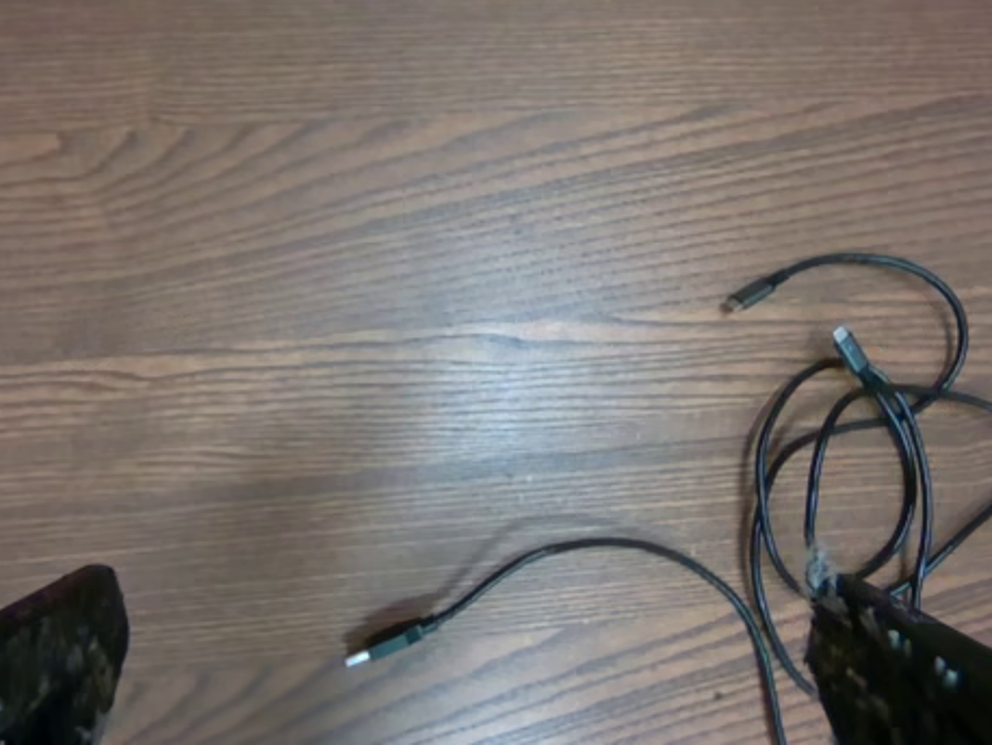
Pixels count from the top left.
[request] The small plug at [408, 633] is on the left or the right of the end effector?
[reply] left
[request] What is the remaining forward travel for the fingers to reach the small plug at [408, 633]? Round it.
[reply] about 18 cm
